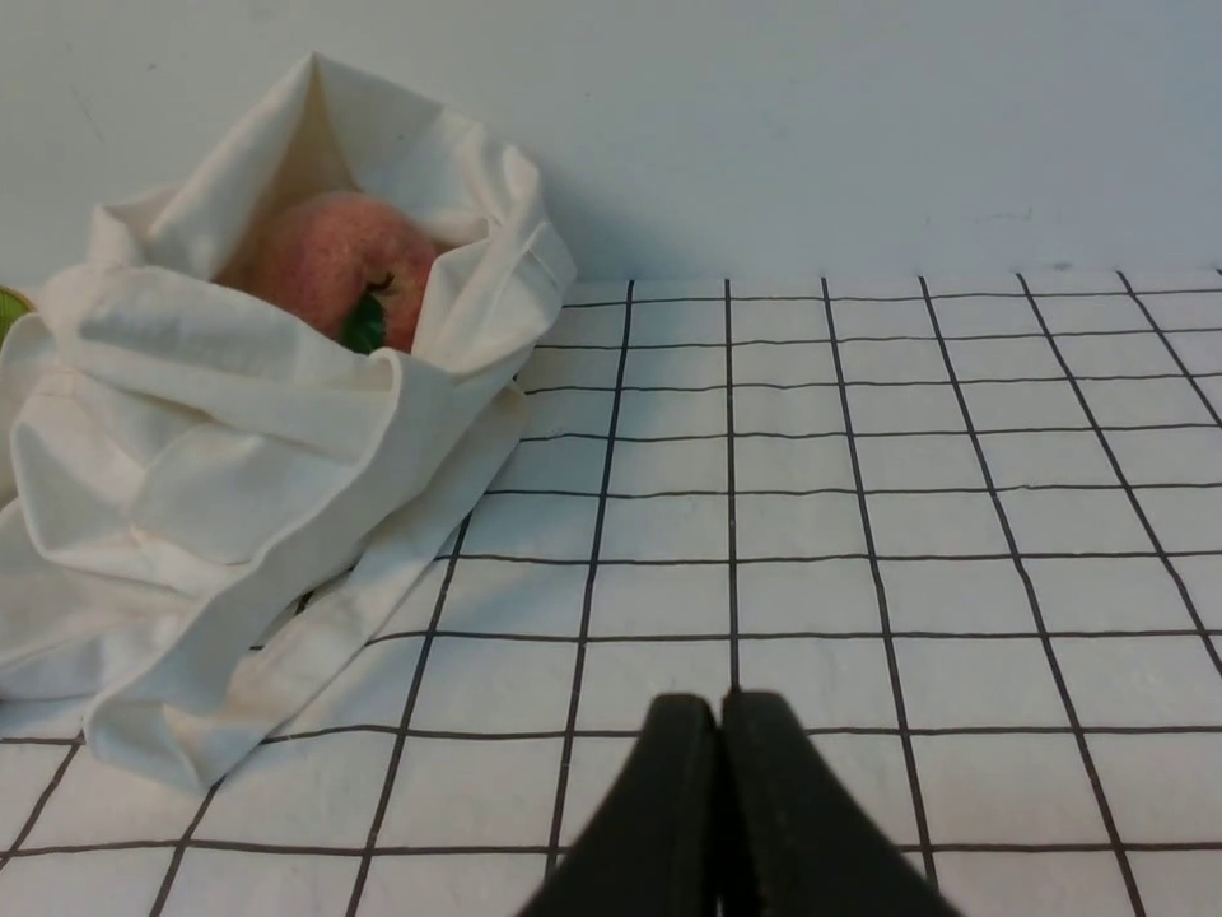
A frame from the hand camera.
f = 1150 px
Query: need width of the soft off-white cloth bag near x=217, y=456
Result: The soft off-white cloth bag near x=217, y=456: about 15.4 centimeters.
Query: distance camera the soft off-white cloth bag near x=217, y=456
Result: About 37.2 centimeters.
